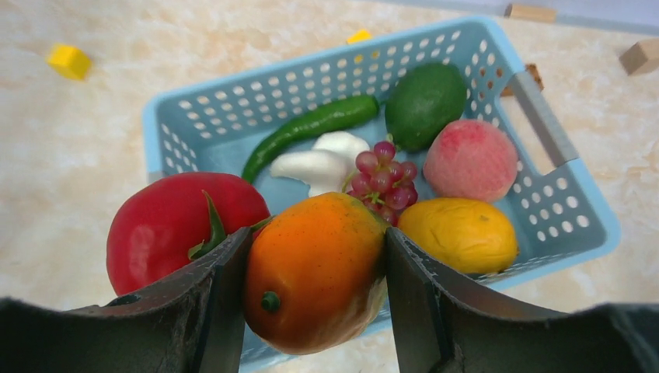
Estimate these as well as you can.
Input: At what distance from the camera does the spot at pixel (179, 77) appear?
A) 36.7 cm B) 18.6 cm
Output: A
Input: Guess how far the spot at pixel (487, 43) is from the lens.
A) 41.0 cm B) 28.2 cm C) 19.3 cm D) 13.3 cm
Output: B
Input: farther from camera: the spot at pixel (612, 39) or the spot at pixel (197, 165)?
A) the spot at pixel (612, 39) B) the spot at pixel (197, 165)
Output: A
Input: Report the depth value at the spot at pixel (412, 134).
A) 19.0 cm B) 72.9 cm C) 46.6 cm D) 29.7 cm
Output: D
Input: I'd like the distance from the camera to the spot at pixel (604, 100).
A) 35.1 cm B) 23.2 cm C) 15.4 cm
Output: A
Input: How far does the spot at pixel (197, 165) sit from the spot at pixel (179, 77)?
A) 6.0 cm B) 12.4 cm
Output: B
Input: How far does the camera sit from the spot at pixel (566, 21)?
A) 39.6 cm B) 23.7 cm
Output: A
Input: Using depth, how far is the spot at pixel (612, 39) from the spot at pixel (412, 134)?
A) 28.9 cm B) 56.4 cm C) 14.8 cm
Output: A
